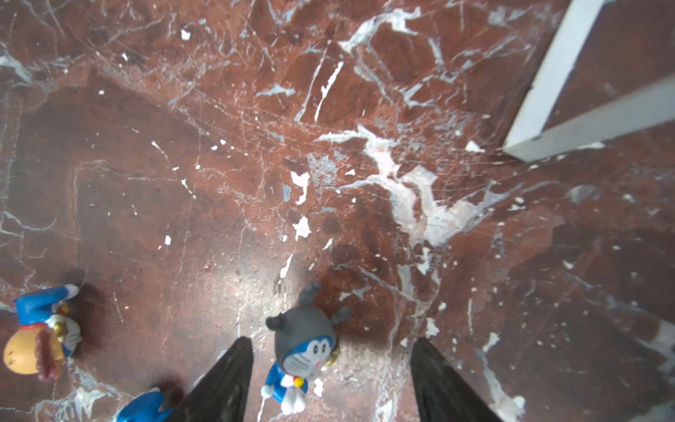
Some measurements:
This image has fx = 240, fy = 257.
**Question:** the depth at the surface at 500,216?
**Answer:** Around 11.6 cm

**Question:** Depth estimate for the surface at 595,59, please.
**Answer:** Around 11.0 cm

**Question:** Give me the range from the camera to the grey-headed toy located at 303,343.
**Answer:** Around 9.8 cm

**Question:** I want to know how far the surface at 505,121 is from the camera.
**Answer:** Around 11.6 cm

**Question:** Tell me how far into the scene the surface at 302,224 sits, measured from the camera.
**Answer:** Around 13.1 cm

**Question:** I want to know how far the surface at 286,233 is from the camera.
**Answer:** Around 13.2 cm

